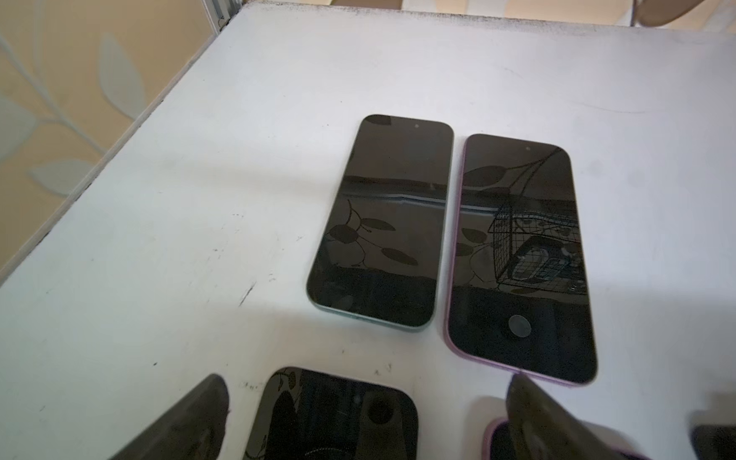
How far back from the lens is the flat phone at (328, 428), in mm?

122 mm

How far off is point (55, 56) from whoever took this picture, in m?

0.23 m

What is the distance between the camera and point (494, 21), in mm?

315 mm

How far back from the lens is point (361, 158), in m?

0.20 m

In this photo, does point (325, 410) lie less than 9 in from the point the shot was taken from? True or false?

True

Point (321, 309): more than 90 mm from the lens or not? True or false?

True

